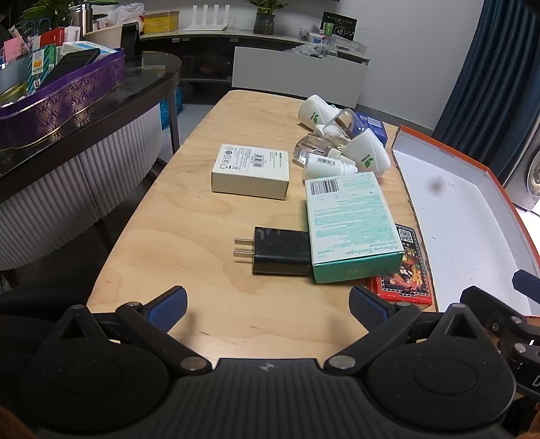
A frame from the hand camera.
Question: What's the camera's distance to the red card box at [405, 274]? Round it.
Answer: 19cm.

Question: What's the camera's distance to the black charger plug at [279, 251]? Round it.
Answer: 19cm.

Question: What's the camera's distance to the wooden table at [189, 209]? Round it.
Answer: 23cm.

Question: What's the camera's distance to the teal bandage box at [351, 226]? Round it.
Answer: 19cm.

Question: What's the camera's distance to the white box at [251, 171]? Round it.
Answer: 24cm.

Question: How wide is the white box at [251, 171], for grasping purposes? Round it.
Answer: 8cm.

